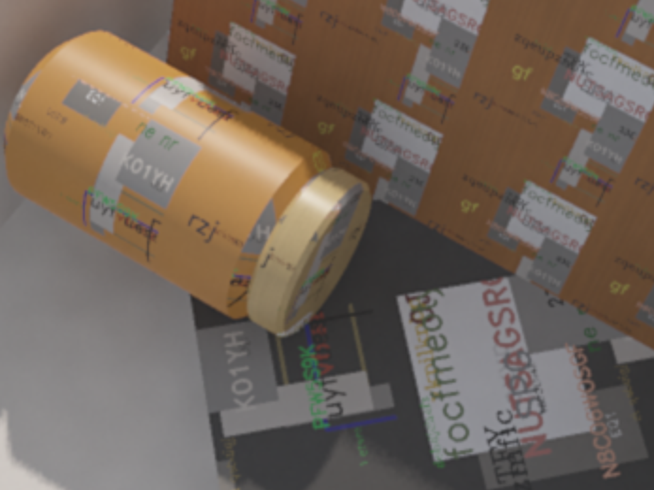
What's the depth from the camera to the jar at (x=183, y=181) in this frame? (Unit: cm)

40 centimetres

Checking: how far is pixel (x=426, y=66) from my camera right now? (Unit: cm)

42 centimetres

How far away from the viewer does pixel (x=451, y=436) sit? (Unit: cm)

42 centimetres

